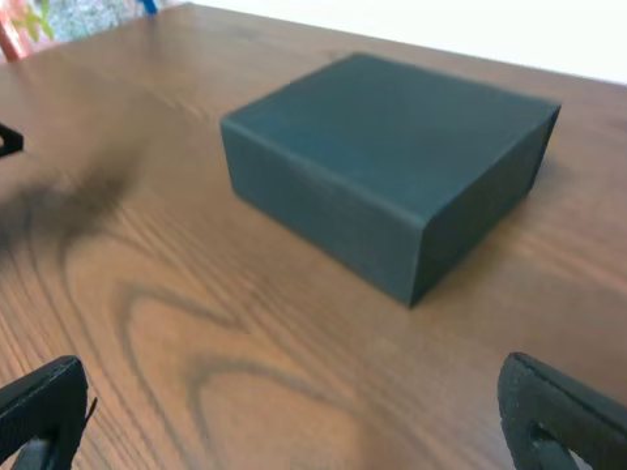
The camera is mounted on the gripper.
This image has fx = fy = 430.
Question: How far is the box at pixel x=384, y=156 from my fingertips?
Answer: 22.7 centimeters

